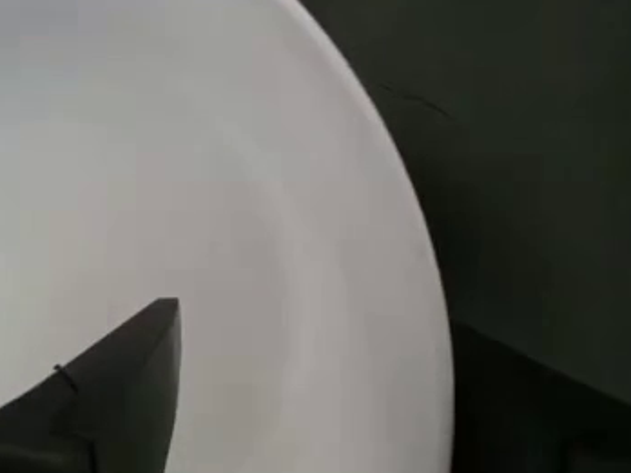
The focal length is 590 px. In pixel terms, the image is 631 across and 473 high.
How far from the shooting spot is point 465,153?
7.89 inches

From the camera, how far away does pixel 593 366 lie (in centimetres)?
20.3

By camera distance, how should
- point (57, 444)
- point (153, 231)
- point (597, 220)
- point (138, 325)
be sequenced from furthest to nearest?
point (597, 220), point (153, 231), point (138, 325), point (57, 444)

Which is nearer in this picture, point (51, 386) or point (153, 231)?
point (51, 386)

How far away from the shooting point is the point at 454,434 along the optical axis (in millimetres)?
84

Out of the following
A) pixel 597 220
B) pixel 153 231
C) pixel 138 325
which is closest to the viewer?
pixel 138 325

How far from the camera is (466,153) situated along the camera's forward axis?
7.89 inches

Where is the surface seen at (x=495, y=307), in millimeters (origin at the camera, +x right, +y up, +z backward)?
(58, -23, -204)

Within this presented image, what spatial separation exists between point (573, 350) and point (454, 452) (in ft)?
0.442

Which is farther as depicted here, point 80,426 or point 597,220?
point 597,220

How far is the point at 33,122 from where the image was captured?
0.124 meters

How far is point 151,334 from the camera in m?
0.084

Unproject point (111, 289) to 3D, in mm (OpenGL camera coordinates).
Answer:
(-47, -12, -128)

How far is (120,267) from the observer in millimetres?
127

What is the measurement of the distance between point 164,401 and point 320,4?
0.157 metres

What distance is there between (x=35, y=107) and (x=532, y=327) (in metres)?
0.165

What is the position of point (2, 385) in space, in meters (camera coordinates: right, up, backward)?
(-0.075, -0.036, -0.131)

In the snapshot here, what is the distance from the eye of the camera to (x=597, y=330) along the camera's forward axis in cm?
20.2

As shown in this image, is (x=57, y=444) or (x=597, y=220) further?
(x=597, y=220)

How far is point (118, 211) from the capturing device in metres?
0.126

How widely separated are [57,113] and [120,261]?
36 millimetres

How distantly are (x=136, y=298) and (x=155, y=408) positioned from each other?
52mm

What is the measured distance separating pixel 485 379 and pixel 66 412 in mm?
51
